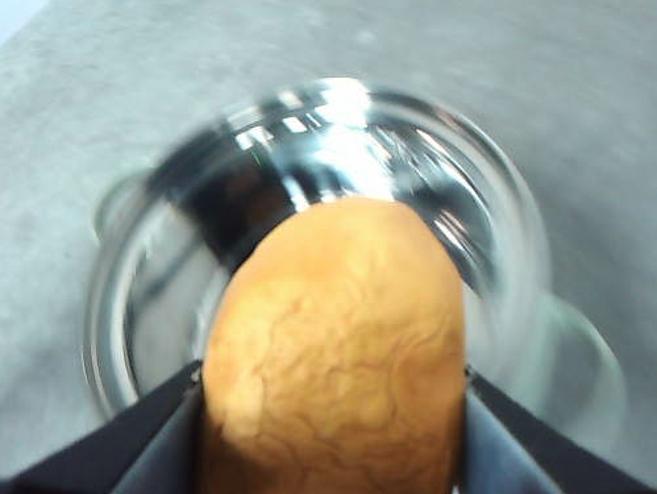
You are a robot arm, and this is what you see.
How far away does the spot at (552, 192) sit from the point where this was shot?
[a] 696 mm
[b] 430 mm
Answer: b
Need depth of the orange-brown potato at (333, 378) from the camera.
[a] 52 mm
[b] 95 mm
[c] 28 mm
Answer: b
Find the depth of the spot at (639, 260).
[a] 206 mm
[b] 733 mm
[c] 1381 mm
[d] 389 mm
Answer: d
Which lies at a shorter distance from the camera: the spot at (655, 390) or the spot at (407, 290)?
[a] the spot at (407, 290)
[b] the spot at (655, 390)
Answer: a
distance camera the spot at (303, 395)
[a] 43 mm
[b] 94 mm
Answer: b
